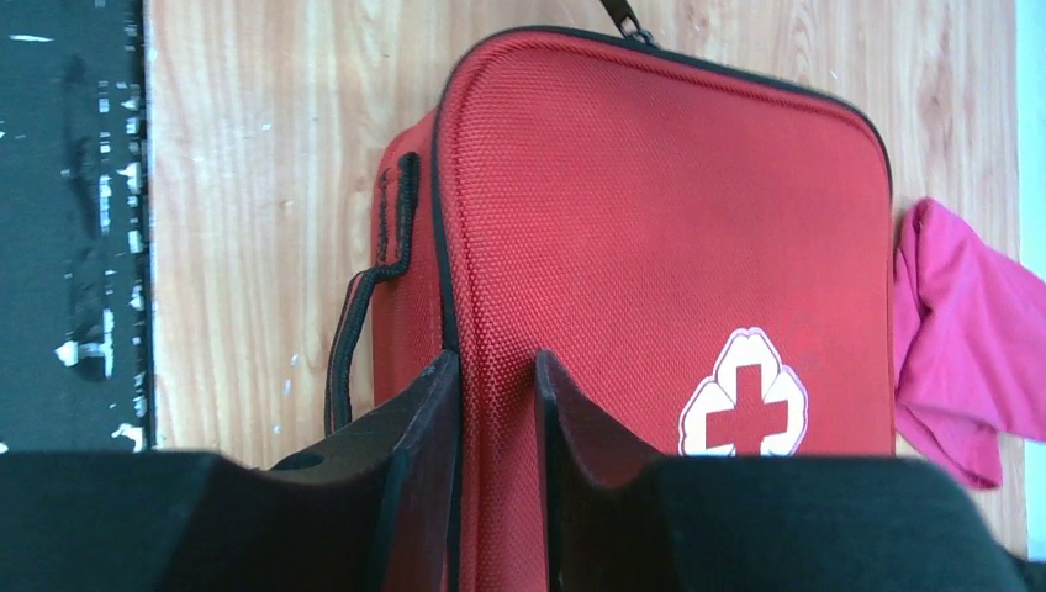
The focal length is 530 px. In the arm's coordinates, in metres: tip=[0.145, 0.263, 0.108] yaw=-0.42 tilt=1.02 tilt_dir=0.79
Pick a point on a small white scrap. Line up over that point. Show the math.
Small white scrap: pixel (132, 432)
Going straight down, the gripper lands at: (496, 362)
Offset right in the picture ≈ -0.095 m
Offset up in the picture ≈ -0.028 m
Picture right, in the arm's axes = (cos(yaw), sin(yaw)) = (cos(-0.42), sin(-0.42)) = (0.913, -0.408)
Picture up, in the arm's axes = (-sin(yaw), cos(yaw)) = (0.408, 0.913)
Move = offset right · picture right + offset up · picture up = -0.095 · (0.913, -0.408) + (-0.028) · (0.408, 0.913) = (-0.098, 0.013) m
Goal = tip + move = (0.145, 0.263) + (-0.098, 0.013) = (0.047, 0.276) m
Distance to move = √((-0.098)² + 0.013²) = 0.099 m
Lined up before the move (within 0.02 m)? 0.099 ≥ 0.02, so no
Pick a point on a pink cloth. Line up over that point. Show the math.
Pink cloth: pixel (967, 295)
Going straight down, the gripper lands at: (496, 362)
Offset right in the picture ≈ 0.437 m
Offset up in the picture ≈ 0.031 m
Picture right, in the arm's axes = (cos(yaw), sin(yaw)) = (cos(-0.42), sin(-0.42)) = (0.913, -0.408)
Picture up, in the arm's axes = (-sin(yaw), cos(yaw)) = (0.408, 0.913)
Move = offset right · picture right + offset up · picture up = 0.437 · (0.913, -0.408) + 0.031 · (0.408, 0.913) = (0.412, -0.150) m
Goal = tip + move = (0.145, 0.263) + (0.412, -0.150) = (0.557, 0.113) m
Distance to move = √(0.412² + (-0.150)²) = 0.438 m
Lined up before the move (within 0.02 m)? 0.438 ≥ 0.02, so no
